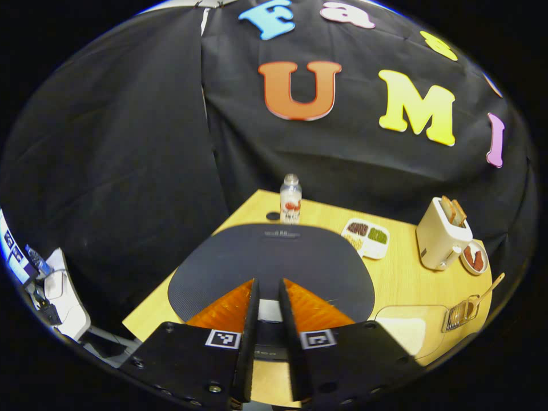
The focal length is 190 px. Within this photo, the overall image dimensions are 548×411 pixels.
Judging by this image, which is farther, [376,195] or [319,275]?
[376,195]

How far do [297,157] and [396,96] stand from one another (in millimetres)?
492

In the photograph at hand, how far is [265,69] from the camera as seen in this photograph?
0.521 metres

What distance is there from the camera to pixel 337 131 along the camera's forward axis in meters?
0.589

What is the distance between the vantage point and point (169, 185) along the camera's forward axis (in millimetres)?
692

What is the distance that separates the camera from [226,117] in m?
0.682

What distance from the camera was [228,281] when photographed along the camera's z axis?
0.169 metres

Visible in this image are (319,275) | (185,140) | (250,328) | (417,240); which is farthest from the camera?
(185,140)

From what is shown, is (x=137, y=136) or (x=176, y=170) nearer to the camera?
(x=137, y=136)

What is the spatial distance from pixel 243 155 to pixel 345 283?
750 mm

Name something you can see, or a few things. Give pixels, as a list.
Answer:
- holder (460, 313)
- white button (269, 311)

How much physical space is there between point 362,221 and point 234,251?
1.668 ft

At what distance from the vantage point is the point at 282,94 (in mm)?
573

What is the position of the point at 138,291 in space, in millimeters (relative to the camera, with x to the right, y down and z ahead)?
(-744, 532, 682)

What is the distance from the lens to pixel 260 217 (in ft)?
2.080

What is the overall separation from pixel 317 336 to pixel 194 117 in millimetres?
844

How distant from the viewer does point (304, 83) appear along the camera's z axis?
1.714 feet

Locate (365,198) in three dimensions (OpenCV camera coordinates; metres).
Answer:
(0.379, -0.035, 0.693)
